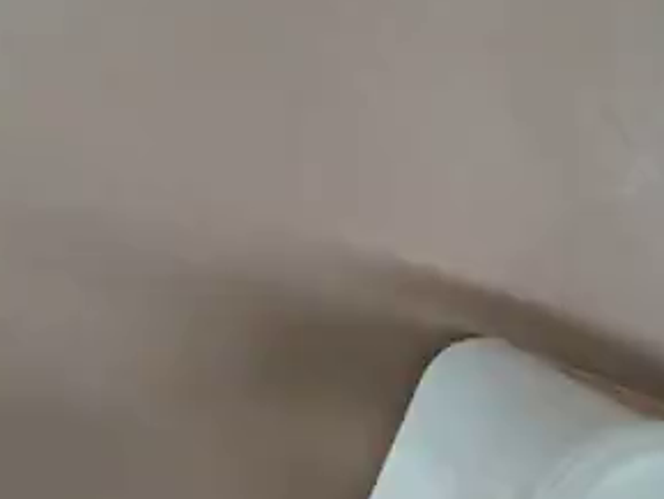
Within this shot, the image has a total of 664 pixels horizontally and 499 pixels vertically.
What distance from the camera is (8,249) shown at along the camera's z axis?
9.31 inches

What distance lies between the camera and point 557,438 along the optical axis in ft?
0.529

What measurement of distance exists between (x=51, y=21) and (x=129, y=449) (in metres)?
0.114

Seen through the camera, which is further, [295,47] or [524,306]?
[524,306]

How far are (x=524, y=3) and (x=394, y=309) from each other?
0.090m

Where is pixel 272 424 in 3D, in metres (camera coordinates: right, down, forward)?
(-0.017, 0.050, 0.254)

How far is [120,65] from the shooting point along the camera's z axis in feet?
0.769

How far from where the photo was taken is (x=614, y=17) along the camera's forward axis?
253 mm

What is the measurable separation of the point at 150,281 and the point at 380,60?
8.5 cm

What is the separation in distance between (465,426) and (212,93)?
10.8cm

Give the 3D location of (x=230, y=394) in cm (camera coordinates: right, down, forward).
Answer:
(-2.9, 4.1, 25.1)

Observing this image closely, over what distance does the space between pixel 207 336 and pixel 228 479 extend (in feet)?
0.141

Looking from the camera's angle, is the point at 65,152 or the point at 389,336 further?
the point at 389,336

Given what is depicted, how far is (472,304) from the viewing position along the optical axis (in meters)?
0.258

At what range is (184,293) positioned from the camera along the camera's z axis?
245 mm

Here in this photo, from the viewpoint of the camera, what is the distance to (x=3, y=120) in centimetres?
23.2

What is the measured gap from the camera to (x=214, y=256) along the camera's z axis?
0.245 metres

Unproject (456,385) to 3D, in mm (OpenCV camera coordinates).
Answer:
(32, 35, 226)

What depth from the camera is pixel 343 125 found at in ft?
0.804

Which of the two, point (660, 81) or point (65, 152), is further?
point (660, 81)
